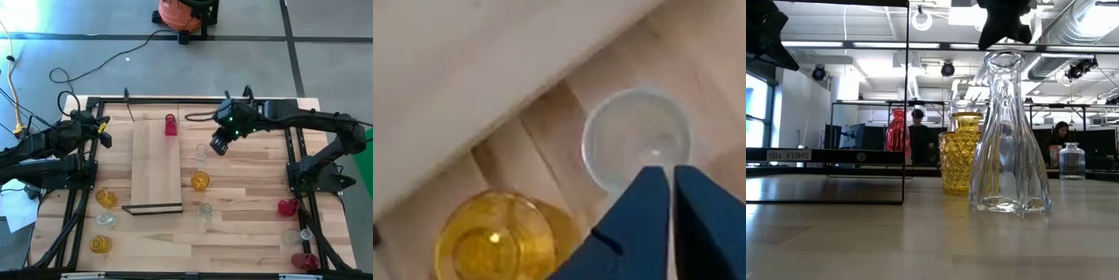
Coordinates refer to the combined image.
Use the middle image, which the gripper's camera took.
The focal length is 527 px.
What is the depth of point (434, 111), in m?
0.35
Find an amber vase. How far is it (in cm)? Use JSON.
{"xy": [491, 243], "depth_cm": 27.7}
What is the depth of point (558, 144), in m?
0.38
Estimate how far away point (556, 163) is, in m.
0.38
